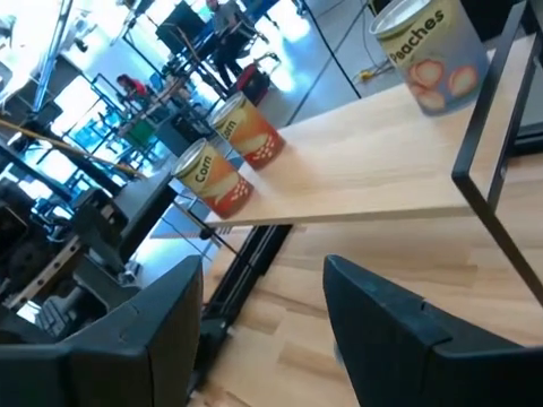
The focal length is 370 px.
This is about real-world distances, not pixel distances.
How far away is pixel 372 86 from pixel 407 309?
2.656m

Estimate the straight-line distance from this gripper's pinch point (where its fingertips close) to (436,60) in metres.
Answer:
0.289

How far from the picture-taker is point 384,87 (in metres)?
2.410

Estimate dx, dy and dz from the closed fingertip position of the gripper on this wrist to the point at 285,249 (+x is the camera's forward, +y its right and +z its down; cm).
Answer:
(53.7, 2.3, 6.0)

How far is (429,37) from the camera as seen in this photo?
31.2cm

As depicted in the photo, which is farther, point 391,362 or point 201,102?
point 201,102

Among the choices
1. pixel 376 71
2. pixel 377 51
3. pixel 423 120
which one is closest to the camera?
pixel 423 120

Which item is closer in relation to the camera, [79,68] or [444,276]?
[444,276]

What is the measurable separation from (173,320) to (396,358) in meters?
0.043

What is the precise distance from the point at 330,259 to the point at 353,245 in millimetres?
449

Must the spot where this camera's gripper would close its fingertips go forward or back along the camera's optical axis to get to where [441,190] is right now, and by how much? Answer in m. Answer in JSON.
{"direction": "forward", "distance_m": 0.189}

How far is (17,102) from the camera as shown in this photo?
386.3cm

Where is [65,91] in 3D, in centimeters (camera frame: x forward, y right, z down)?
(412.9, -244.5, -133.5)

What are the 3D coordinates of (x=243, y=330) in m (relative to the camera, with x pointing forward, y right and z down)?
(0.571, -0.044, 0.199)

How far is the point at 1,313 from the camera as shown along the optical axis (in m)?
0.279

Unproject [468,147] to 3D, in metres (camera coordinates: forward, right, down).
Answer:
(0.261, 0.132, -0.038)

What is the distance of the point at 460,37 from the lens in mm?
317

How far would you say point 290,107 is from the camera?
11.173 ft

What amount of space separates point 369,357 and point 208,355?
20.66 inches

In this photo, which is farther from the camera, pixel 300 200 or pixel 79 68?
pixel 79 68

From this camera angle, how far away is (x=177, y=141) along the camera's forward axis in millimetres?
4618

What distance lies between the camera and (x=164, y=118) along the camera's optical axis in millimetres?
4518

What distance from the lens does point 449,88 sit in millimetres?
337

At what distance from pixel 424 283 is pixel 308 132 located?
0.247 meters

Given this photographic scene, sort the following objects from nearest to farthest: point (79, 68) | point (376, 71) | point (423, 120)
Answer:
point (423, 120) → point (376, 71) → point (79, 68)

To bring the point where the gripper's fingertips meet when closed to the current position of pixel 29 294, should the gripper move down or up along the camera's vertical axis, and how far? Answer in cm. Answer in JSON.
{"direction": "down", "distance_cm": 6.2}

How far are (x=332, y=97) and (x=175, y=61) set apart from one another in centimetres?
235.7
